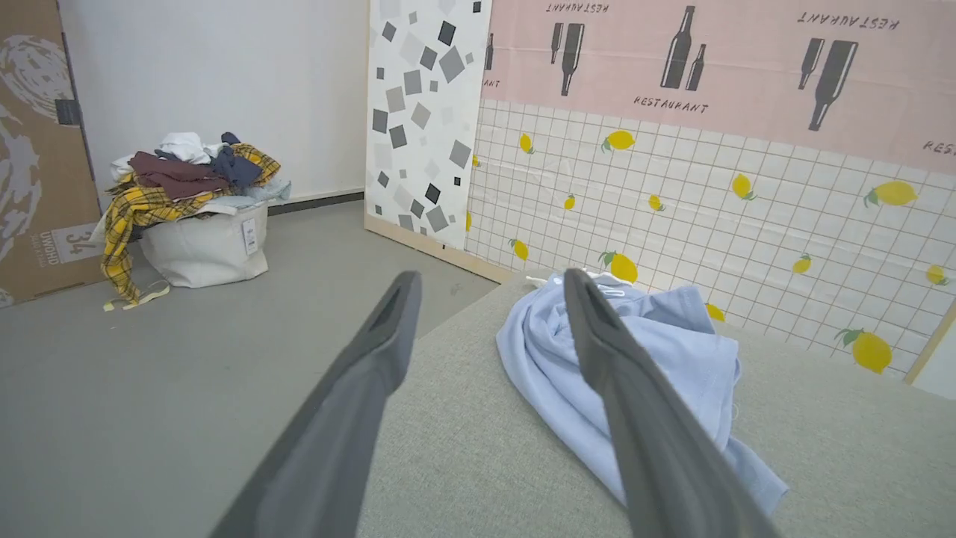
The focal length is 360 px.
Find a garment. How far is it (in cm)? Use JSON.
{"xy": [184, 178], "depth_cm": 98.8}
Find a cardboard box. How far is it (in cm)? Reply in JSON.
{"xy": [68, 266], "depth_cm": 103.2}
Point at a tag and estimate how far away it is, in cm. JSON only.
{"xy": [247, 223], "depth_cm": 113.0}
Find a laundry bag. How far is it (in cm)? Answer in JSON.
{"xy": [204, 251], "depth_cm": 109.1}
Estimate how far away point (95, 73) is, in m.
1.084
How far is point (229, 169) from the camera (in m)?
1.062
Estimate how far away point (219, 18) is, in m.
1.300
